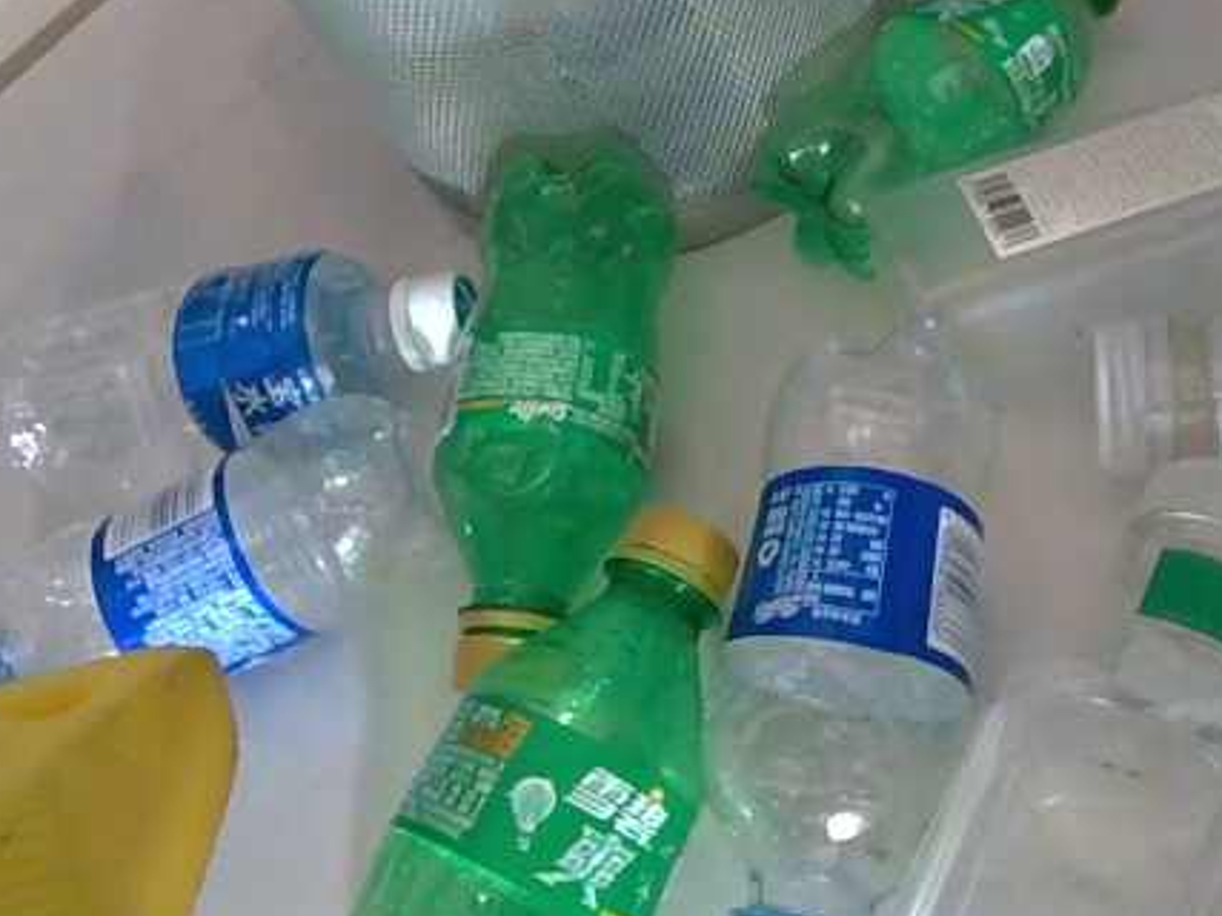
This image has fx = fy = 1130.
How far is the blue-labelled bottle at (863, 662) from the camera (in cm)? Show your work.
Physical size ≈ 5.4 cm
Opposite edges: (726, 651), (971, 671)
Size in the image = √((971 - 726)² + (671 - 651)²) = 246 px
Distance = focal length × physical size / size in the image = 1130 × 5.4 / 246 = 24.8 cm
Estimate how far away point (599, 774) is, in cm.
23.2
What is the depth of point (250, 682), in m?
0.333
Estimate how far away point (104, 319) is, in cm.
36.6
